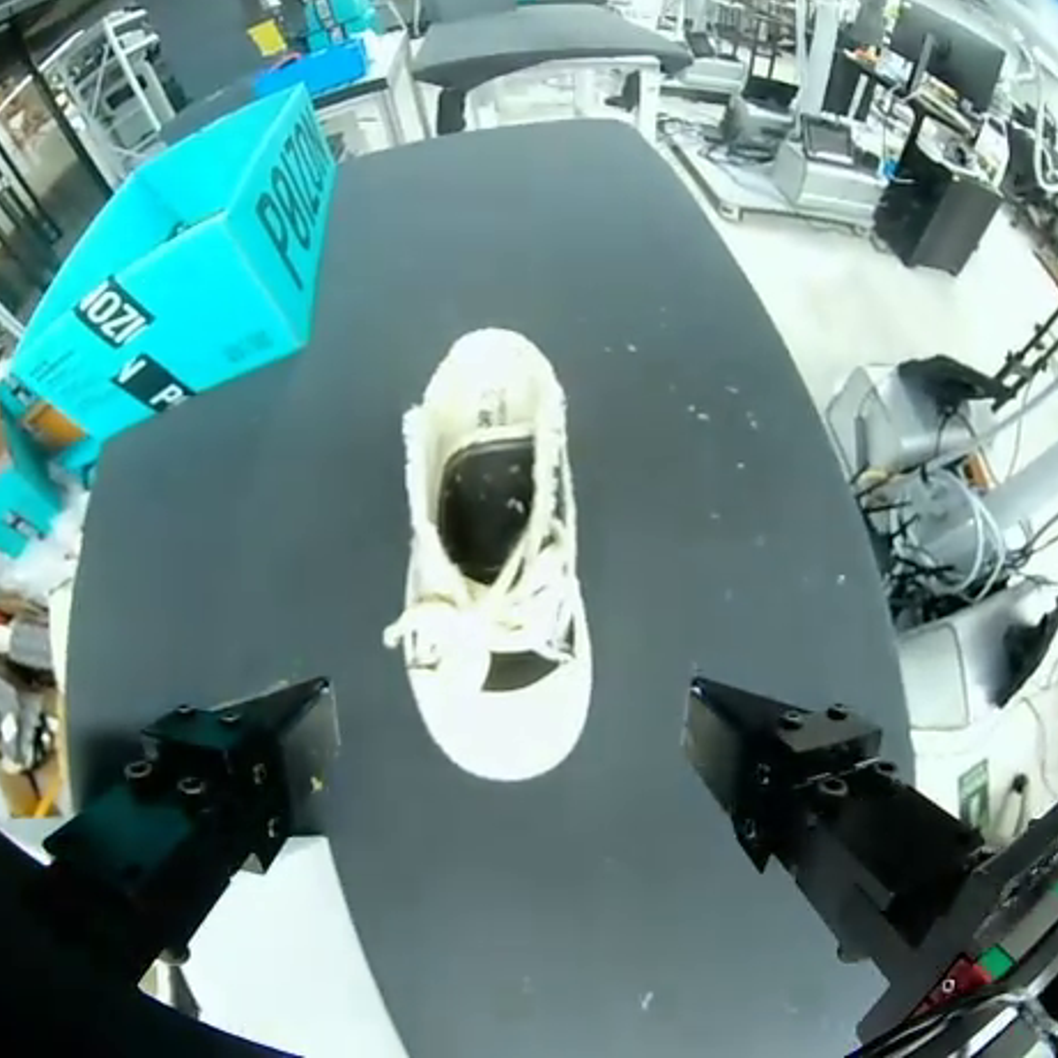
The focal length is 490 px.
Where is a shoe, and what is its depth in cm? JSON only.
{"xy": [491, 638], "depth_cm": 20.2}
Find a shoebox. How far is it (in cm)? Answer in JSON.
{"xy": [185, 288], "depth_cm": 28.0}
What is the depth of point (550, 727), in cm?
21.4
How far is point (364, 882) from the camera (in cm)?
22.8
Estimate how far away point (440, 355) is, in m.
0.362
